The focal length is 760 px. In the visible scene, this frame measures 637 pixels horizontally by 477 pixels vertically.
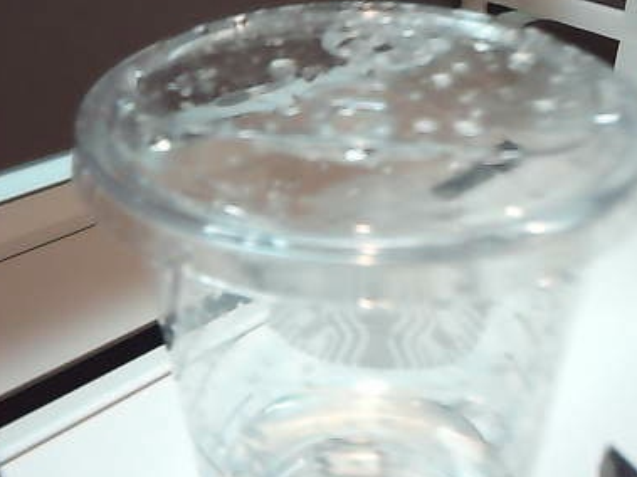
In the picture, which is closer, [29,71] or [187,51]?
[187,51]

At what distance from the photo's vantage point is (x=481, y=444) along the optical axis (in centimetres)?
25.2

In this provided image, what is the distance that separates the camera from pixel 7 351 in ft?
0.975

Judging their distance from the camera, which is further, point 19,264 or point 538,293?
point 19,264

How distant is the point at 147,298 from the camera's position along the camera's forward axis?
1.054 feet

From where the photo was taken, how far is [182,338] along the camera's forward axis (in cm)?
29.5

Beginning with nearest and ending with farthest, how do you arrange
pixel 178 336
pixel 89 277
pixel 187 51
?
1. pixel 187 51
2. pixel 178 336
3. pixel 89 277

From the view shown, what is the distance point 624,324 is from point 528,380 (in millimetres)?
53

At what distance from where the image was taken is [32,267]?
340 mm

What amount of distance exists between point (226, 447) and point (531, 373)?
0.363ft

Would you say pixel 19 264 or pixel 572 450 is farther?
pixel 19 264

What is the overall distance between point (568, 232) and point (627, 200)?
0.143 feet

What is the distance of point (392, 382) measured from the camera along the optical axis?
0.277m

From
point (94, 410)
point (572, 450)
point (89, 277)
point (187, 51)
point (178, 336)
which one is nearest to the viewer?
point (187, 51)

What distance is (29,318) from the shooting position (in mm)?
313

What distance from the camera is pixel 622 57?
1.385 ft

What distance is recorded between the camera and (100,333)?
0.304 meters

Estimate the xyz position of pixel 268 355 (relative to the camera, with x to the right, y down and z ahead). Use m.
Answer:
(-0.018, 0.043, 0.288)

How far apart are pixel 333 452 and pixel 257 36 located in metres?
0.151

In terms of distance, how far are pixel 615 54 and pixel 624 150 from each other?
63mm

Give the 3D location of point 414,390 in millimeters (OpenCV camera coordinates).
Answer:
(34, 53, 272)

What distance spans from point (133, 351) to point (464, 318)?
0.418 feet

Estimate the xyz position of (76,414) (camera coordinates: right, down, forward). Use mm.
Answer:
(-81, 59, 270)
